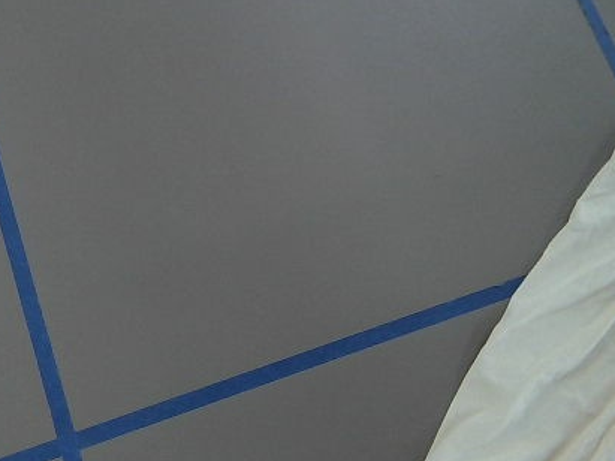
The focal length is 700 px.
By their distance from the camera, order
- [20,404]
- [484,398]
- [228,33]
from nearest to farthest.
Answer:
[20,404], [484,398], [228,33]

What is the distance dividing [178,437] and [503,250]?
222mm

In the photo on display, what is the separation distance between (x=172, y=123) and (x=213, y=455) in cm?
19.9

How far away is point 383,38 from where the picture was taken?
1.505ft

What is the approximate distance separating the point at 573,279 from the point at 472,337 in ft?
0.233

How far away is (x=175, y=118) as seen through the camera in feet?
1.402

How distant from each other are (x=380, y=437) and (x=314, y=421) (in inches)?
1.51

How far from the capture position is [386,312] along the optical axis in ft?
1.365

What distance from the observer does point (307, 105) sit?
44.1cm

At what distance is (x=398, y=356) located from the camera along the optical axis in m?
0.411

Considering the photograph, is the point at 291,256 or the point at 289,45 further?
the point at 289,45

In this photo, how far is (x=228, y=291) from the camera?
406mm

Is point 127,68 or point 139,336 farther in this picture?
point 127,68

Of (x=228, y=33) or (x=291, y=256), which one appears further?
(x=228, y=33)

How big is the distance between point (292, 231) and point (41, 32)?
20.4cm

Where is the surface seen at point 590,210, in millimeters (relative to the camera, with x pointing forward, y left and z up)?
(441, -171, 12)

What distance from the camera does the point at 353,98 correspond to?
0.446m

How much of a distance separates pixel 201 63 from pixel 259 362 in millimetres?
191

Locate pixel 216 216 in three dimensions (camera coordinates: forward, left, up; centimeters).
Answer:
(41.6, 5.5, 0.9)

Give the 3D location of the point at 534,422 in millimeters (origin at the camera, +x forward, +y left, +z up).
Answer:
(407, -128, -109)

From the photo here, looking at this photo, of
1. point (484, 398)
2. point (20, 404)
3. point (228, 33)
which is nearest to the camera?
point (20, 404)

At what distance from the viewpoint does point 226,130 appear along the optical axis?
0.430 meters

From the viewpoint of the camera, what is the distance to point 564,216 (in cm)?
44.6
